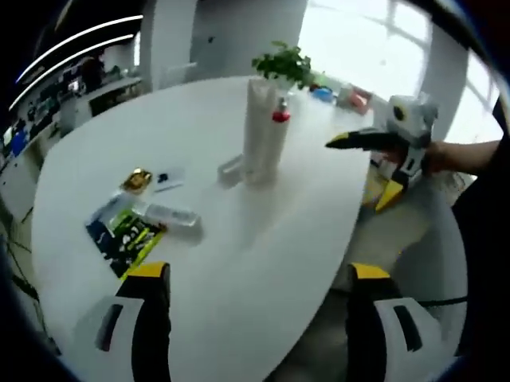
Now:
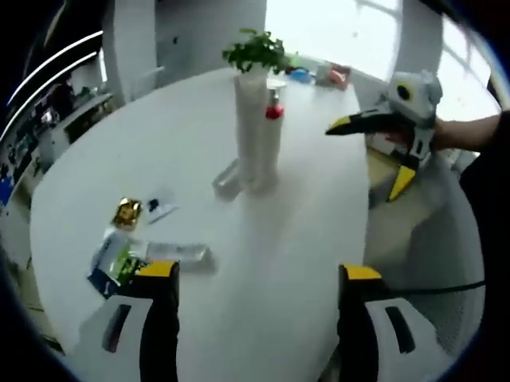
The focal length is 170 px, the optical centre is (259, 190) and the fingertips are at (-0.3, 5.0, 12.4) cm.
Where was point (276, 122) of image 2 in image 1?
[282, 126]
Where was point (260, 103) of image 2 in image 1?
[269, 108]
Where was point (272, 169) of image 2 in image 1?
[273, 166]
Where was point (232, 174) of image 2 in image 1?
[236, 165]
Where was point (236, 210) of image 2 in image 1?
[233, 196]
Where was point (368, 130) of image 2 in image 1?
[366, 146]
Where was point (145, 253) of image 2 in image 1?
[144, 212]
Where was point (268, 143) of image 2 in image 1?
[272, 143]
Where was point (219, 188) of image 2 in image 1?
[223, 174]
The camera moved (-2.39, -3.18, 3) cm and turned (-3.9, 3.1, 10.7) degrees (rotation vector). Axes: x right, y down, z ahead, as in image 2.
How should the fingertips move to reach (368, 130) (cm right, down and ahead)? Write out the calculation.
Match in image 1: (366, 146)
Lens distortion: too large to triangulate
Depth by eye: about 22.1 cm
Right of the camera: about 17.8 cm
Down from the camera: about -9.8 cm
Offset = (right, down, depth) - fingertips = (17.8, -9.8, 22.1) - (-0.3, 5.0, 12.4) = (18.1, -14.8, 9.7) cm
Between the fingers? no
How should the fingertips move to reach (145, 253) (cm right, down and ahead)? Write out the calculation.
Match in image 1: (144, 212)
Lens distortion: too large to triangulate
Depth by eye: about 17.2 cm
Right of the camera: about -14.7 cm
Down from the camera: about 8.2 cm
Offset = (right, down, depth) - fingertips = (-14.7, 8.2, 17.2) - (-0.3, 5.0, 12.4) = (-14.4, 3.2, 4.8) cm
Between the fingers? no
